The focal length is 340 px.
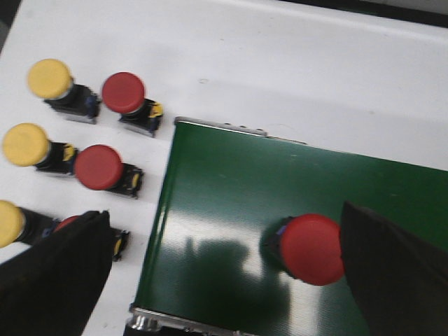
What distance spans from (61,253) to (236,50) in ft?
1.121

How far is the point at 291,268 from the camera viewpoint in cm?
19.4

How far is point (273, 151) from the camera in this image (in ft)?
0.920

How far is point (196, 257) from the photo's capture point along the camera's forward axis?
261 millimetres

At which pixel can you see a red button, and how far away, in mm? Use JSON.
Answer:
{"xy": [311, 250], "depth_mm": 193}

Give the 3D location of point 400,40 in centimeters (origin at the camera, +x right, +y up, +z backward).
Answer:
(19.5, 12.5, -38.4)

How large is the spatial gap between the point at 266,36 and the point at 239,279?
264 mm

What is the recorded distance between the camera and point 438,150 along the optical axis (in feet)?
1.139

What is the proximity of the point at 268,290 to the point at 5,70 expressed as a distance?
361 millimetres

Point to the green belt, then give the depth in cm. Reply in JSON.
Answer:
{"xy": [224, 181], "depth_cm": 27.6}

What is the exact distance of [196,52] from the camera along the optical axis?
385mm

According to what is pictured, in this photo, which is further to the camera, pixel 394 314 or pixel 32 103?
pixel 32 103

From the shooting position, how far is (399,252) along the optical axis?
78 mm

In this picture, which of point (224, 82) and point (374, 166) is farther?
point (224, 82)

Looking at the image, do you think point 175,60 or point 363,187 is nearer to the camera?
point 363,187

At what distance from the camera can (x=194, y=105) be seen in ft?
1.204

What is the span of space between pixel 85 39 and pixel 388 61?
33.8 cm

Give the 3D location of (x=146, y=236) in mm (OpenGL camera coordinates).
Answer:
(-76, -81, -331)

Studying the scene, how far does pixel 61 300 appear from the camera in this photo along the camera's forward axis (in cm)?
7.6
